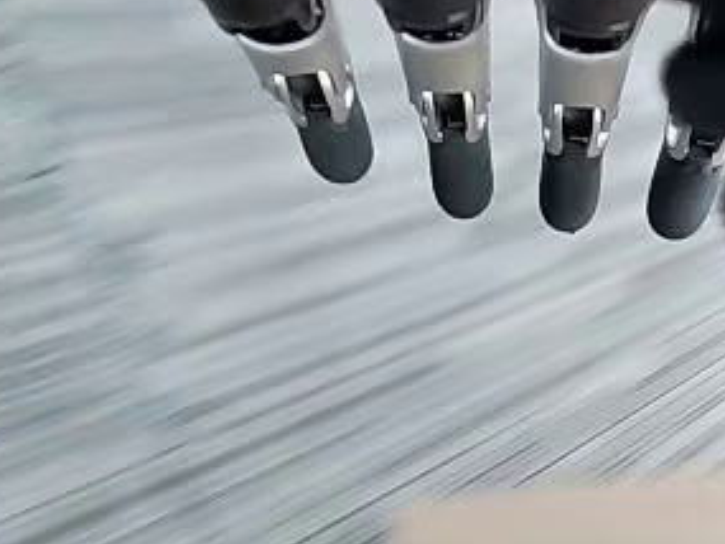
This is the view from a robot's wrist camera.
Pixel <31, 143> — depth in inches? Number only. 27.2
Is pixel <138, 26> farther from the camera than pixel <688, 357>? No
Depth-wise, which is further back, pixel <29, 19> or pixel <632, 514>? pixel <29, 19>
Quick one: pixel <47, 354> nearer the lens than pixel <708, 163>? No
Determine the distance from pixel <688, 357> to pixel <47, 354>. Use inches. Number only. 30.4
